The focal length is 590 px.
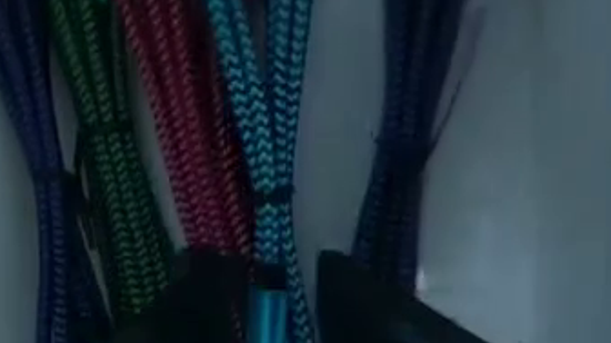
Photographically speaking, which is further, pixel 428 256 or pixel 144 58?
pixel 428 256

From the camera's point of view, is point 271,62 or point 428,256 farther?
point 428,256

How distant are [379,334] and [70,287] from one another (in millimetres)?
80

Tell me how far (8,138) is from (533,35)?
120 millimetres

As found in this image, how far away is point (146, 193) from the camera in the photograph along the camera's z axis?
0.422 ft

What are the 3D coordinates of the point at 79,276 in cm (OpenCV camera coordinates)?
(-5.2, 2.4, 12.8)

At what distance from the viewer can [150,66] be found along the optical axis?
0.12 meters

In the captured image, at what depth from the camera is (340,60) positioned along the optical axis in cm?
13.6

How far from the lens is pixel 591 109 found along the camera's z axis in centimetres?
13.2

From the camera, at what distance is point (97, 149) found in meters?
0.13

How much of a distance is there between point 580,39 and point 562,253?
0.05 meters

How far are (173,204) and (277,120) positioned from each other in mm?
33

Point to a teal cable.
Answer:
(271, 122)

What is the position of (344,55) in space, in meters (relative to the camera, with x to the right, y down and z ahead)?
(0.008, -0.026, 0.136)

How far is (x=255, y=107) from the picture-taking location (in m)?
0.12

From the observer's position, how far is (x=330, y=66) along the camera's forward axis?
136mm

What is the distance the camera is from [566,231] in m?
0.14
